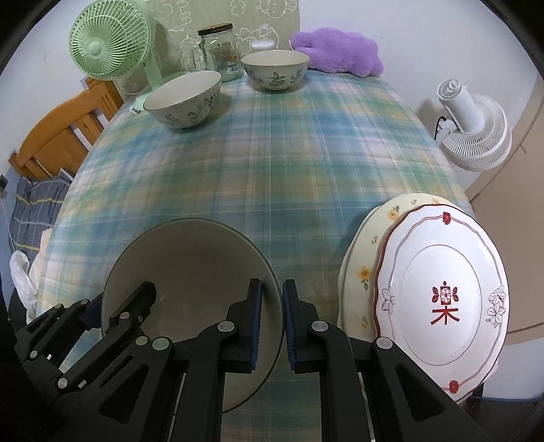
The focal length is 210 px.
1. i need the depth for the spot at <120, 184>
25.5 cm.
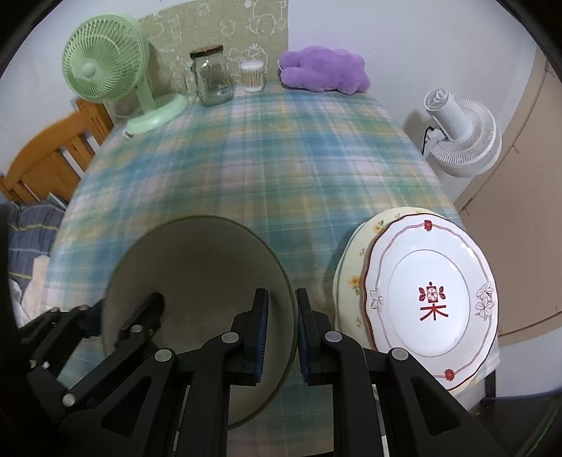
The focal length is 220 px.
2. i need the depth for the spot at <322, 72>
39.0 cm.
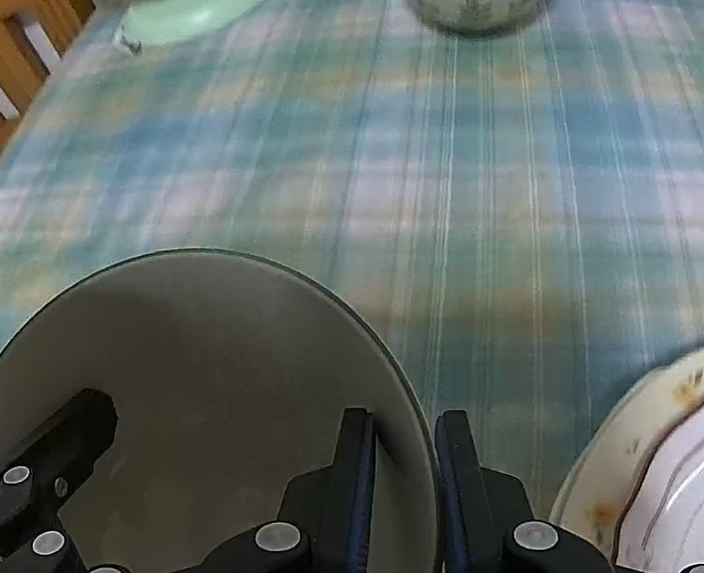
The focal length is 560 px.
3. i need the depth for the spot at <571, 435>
24.1 cm.
